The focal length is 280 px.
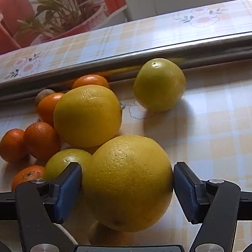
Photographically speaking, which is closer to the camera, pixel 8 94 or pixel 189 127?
pixel 189 127

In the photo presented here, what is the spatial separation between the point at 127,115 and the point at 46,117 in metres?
0.079

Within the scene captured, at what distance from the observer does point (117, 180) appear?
4.95 inches

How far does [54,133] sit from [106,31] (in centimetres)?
22.3

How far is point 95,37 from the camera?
1.332 feet

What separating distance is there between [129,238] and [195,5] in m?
1.348

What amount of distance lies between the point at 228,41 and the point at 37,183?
0.228m

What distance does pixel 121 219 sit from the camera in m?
0.129

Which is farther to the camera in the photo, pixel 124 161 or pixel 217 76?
pixel 217 76

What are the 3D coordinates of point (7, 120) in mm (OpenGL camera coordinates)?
(-149, 4, -329)

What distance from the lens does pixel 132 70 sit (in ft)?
0.941

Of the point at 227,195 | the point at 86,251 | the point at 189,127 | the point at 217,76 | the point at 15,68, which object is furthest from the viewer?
the point at 15,68

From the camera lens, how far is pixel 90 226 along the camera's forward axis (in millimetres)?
200

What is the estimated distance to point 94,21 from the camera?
3.509ft

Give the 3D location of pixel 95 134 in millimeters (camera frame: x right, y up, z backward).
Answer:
(-25, -7, -227)

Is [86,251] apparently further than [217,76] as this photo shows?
No

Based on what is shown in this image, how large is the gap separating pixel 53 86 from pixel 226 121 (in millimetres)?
196

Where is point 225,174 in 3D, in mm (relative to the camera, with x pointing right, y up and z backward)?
(73, -37, -195)

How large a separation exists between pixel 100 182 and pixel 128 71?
0.181 meters

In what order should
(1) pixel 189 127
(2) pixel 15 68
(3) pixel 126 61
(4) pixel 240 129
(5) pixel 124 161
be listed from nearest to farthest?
(5) pixel 124 161
(4) pixel 240 129
(1) pixel 189 127
(3) pixel 126 61
(2) pixel 15 68

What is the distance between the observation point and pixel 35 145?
0.802 feet

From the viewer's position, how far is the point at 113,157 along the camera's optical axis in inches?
5.18

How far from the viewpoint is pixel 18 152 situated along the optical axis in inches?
10.15
